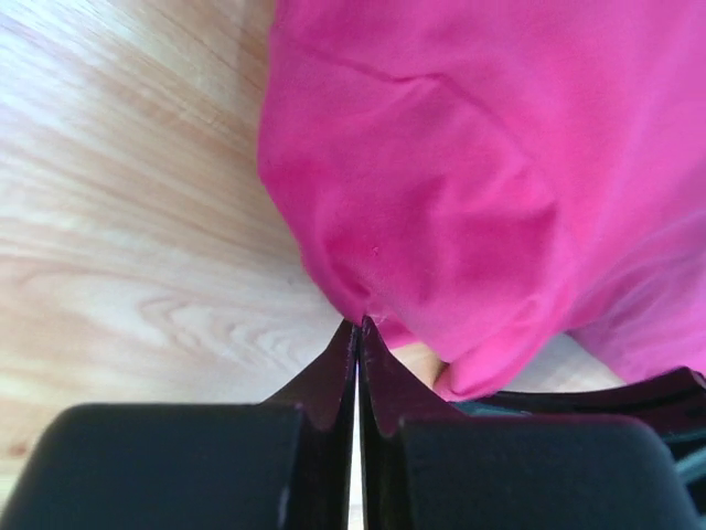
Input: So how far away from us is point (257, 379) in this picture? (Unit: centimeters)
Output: 17.6
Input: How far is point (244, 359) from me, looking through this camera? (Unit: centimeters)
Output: 16.5
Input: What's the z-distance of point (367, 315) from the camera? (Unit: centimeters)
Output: 14.5
